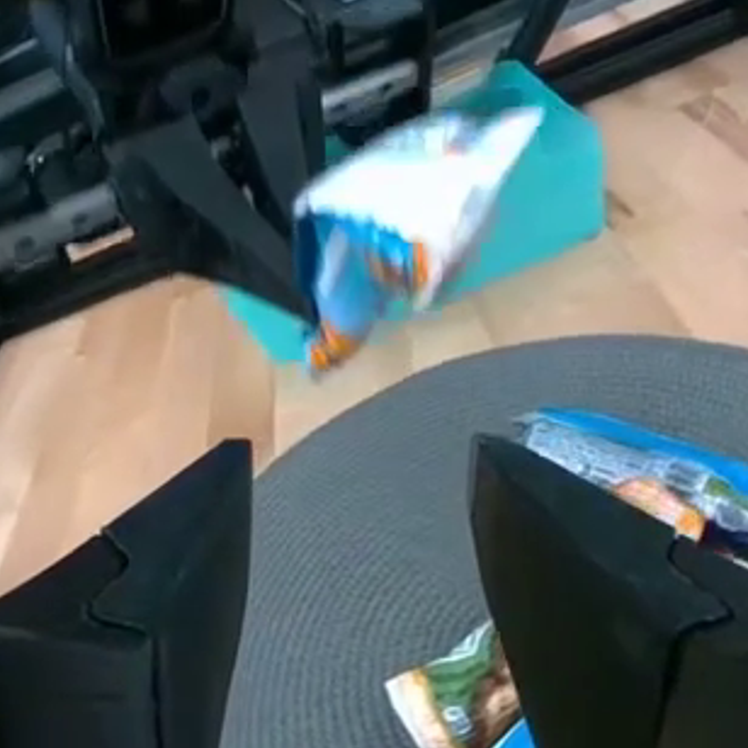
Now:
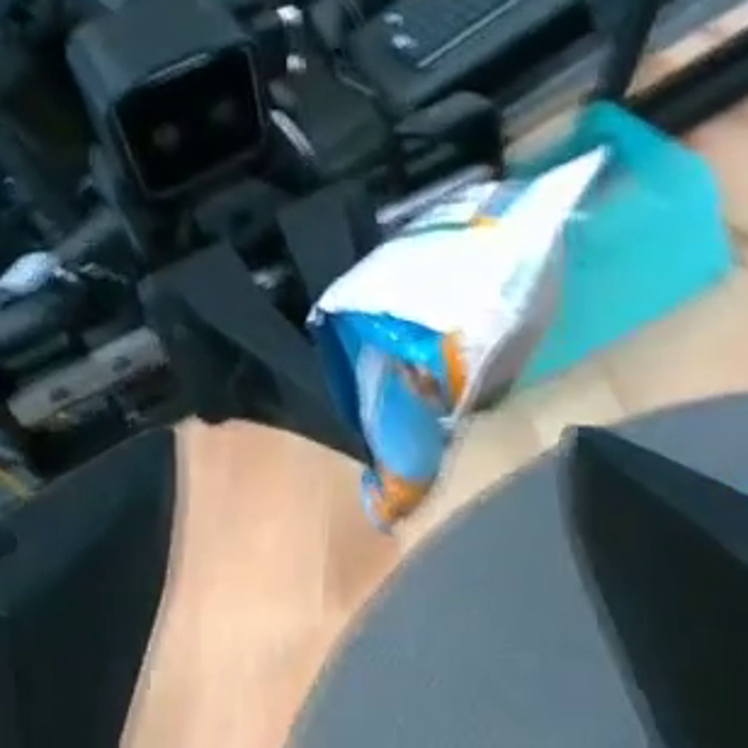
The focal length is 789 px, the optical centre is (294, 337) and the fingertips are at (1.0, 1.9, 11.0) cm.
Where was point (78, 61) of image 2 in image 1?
out of view
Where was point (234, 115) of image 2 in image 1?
out of view
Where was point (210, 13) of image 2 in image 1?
out of view
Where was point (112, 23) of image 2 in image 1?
out of view
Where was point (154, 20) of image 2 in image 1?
out of view
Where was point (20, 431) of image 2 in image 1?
out of view
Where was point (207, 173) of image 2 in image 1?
[169, 46]
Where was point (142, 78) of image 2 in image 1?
out of view
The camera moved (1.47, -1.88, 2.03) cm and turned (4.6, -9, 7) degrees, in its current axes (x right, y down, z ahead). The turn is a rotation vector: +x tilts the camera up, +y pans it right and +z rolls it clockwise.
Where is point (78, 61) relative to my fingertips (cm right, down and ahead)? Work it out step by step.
Match in image 1: out of view, so can't triangulate
Estimated depth ≈ 22.6 cm
Right of the camera = (x − centre x) × depth ÷ focal length = (78 − 294) × 22.6 ÷ 789 = -6.2 cm
Down from the camera = (y − centre y) × depth ÷ focal length = (61 − 337) × 22.6 ÷ 789 = -7.9 cm
Offset = (right, down, depth) − fingertips = (-6.2, -7.9, 22.6) − (1.0, 1.9, 11.0) = (-7.2, -9.8, 11.6) cm
Is that point where the fingertips would close? no
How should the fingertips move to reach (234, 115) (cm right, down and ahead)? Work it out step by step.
Match in image 1: out of view, so can't triangulate
Estimated depth ≈ 23.3 cm
Right of the camera = (x − centre x) × depth ÷ focal length = (234 − 294) × 23.3 ÷ 789 = -1.8 cm
Down from the camera = (y − centre y) × depth ÷ focal length = (115 − 337) × 23.3 ÷ 789 = -6.6 cm
Offset = (right, down, depth) − fingertips = (-1.8, -6.6, 23.3) − (1.0, 1.9, 11.0) = (-2.8, -8.5, 12.3) cm
Is that point where the fingertips would close? no
